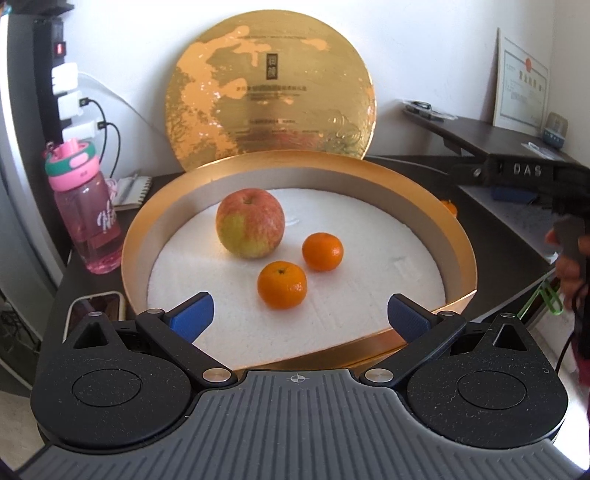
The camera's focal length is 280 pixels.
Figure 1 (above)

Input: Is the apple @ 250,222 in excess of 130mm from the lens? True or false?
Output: True.
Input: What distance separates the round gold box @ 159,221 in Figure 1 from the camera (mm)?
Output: Roughly 306mm.
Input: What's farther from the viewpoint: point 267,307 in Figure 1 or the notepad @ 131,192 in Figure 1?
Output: The notepad @ 131,192 in Figure 1.
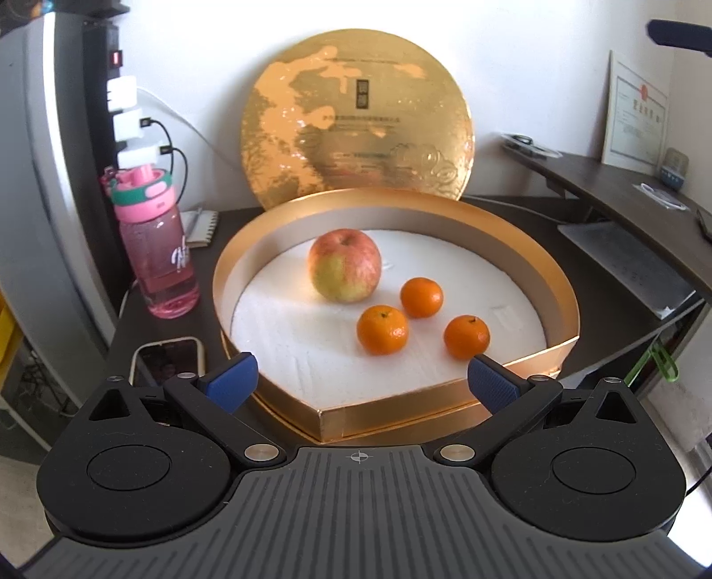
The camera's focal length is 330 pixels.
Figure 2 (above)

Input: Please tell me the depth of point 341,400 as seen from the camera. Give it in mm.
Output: Roughly 266mm.
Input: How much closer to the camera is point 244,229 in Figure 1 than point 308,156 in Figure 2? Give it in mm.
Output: 177mm.
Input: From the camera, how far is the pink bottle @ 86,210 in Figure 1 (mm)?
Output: Roughly 246mm.
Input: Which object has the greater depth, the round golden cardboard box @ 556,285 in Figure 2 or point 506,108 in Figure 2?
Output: Point 506,108 in Figure 2.
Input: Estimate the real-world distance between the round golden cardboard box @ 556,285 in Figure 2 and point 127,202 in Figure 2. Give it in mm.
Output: Roughly 451mm.
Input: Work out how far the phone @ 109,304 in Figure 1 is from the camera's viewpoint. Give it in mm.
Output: Roughly 247mm.
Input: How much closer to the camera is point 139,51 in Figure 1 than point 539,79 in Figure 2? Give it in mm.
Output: 201mm.
